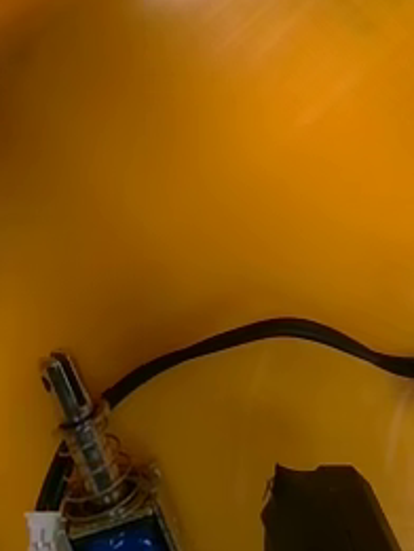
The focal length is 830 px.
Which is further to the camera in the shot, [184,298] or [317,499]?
[184,298]

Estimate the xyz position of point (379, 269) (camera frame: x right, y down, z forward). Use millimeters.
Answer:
(26, -2, 132)

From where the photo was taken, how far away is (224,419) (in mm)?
137

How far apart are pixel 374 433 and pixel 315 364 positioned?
0.015 meters

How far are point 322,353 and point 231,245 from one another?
0.072 ft

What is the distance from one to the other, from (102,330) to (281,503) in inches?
1.54

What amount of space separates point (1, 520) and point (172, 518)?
28mm

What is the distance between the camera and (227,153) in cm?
12.4

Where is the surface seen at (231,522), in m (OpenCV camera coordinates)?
(0.003, 0.038, 0.142)

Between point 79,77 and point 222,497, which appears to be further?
point 222,497

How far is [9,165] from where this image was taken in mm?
121

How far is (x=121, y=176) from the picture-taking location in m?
0.123

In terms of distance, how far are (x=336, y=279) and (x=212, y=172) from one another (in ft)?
0.083

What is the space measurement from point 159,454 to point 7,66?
65 mm

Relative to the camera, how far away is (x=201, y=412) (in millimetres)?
136

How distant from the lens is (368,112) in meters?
0.125

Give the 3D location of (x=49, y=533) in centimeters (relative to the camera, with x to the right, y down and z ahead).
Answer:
(-2.4, 3.7, 13.0)

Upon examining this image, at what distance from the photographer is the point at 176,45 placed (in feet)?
0.389

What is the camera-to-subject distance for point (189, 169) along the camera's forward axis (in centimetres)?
12.4

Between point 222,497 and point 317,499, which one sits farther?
point 222,497

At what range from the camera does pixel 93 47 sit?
4.61 inches
